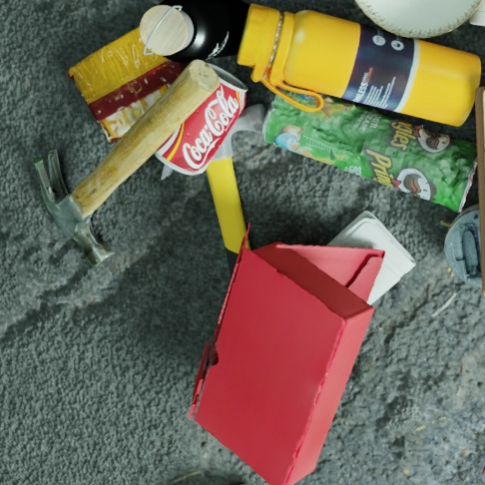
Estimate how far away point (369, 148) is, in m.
0.91
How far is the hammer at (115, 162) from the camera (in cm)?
92.2
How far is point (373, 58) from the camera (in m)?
0.86
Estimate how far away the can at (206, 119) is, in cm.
93.9
